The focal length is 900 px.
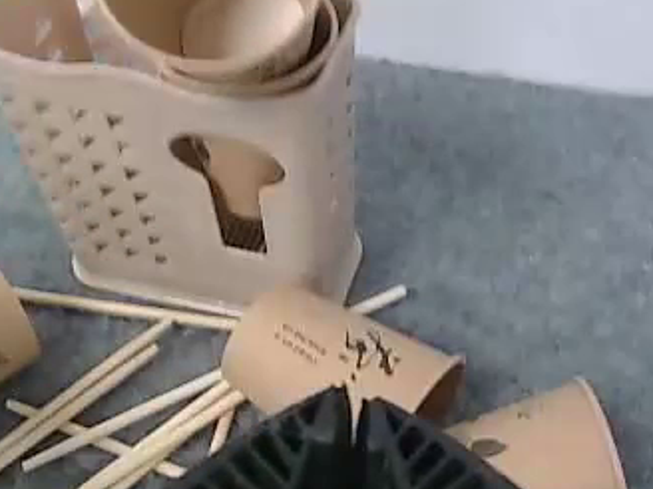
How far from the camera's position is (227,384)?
1.420 ft

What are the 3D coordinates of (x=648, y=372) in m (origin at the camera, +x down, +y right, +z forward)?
(0.063, 0.156, 0.424)

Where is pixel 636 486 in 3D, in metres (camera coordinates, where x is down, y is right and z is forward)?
(0.108, 0.138, 0.388)

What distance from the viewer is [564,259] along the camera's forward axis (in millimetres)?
471

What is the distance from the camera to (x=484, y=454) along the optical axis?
339 millimetres

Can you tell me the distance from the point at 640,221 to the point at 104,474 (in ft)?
1.00

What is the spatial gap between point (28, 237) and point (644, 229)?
335 mm

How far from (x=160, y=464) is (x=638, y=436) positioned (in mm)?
218

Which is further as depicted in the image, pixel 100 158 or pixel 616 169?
pixel 616 169

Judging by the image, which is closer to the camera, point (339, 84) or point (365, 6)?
point (339, 84)

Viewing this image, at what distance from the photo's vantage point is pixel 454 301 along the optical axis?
1.505 ft

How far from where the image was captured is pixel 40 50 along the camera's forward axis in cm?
42.0

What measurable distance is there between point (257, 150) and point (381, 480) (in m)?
0.26

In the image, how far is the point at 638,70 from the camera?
552 mm

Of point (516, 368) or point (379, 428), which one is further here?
point (516, 368)

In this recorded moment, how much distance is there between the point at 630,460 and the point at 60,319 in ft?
0.94

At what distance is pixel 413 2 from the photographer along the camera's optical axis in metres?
0.56

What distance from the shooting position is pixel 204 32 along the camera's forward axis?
361 millimetres

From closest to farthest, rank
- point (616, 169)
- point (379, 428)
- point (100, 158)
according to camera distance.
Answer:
point (379, 428) < point (100, 158) < point (616, 169)

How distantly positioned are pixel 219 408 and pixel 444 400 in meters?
0.10

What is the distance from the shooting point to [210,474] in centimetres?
10.8

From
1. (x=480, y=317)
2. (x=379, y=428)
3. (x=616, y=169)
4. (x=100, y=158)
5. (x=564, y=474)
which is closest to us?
(x=379, y=428)

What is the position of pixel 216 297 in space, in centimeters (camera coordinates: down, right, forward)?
(2.7, -5.5, 45.8)
